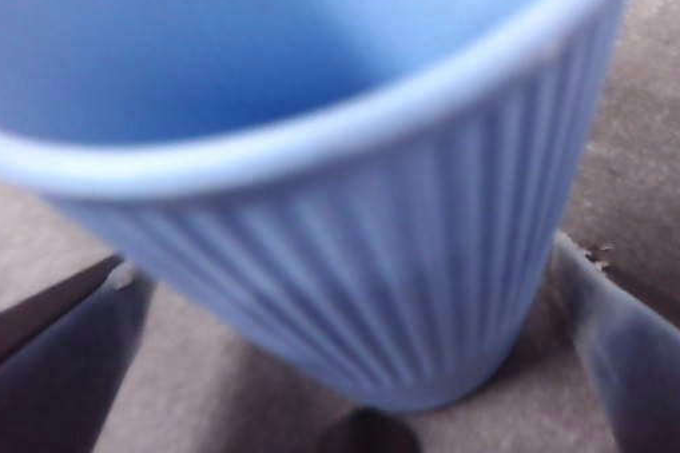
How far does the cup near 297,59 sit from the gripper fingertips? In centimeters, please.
The gap between the jaw tips and the cup near 297,59 is about 5 cm.
